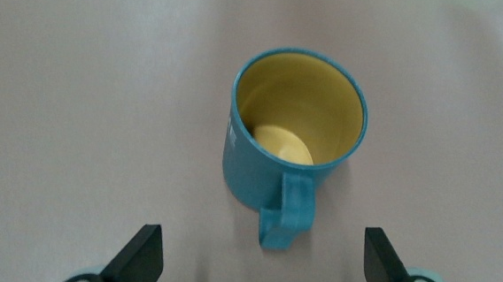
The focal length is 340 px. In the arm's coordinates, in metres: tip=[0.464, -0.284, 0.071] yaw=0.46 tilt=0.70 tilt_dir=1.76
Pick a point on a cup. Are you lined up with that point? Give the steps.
Cup: pixel (297, 119)
Going straight down, the gripper lands at: (245, 260)
Error right in the picture ≈ 0.034 m
Error up in the picture ≈ 0.103 m
Picture right, in the arm's axes = (cos(yaw), sin(yaw)) = (cos(0.46), sin(0.46)) = (0.896, 0.444)
Picture up, in the arm's axes = (-sin(yaw), cos(yaw)) = (-0.444, 0.896)
Move = error right × picture right + error up × picture up = 0.034 × (0.896, 0.444) + 0.103 × (-0.444, 0.896) = (-0.015, 0.107) m
Goal = tip + move = (0.464, -0.284) + (-0.015, 0.107) = (0.449, -0.177) m
Length of the move = √((-0.015)² + 0.107²) = 0.108 m
Lined up (within 0.02 m)? 0.108 ≥ 0.02, so no
